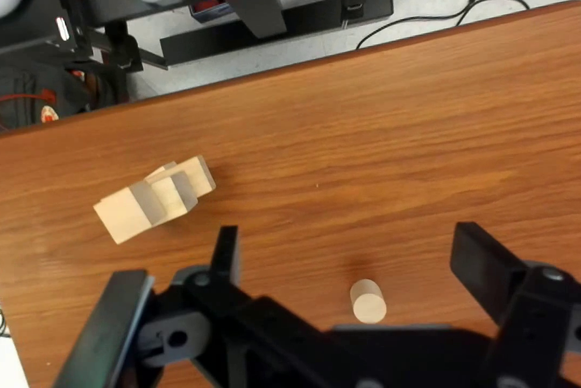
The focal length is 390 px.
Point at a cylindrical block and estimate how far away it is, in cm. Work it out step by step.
Position in the image: (365, 292)
Edge pixels: (352, 307), (382, 296)
Apparent span = √((382 − 352)² + (307 − 296)²) = 32 px
True span ≈ 2.8 cm
Depth = focal length × true span ÷ apparent span = 390 × 2.8 ÷ 32 = 34.1 cm
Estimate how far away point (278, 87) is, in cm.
34.7
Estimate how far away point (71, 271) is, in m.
0.409
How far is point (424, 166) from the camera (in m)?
0.352
